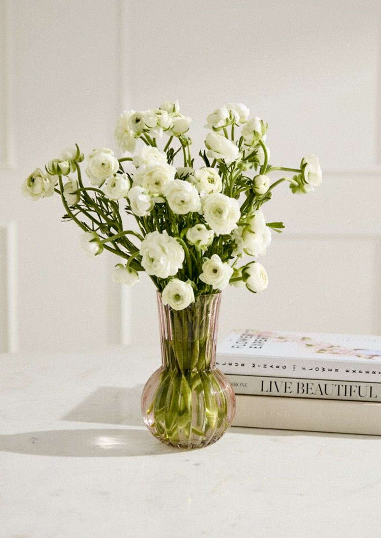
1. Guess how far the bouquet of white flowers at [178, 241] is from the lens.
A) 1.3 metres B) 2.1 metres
A
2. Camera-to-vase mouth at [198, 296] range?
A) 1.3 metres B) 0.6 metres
A
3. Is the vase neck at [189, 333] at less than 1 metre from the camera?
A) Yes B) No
B
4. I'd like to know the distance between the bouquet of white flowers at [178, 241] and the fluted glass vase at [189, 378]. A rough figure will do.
0.2 metres
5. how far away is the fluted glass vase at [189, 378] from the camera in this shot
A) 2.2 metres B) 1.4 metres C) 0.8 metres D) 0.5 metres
B
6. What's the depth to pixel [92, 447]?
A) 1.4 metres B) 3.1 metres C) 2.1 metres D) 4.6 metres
A
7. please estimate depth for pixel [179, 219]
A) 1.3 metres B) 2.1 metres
A
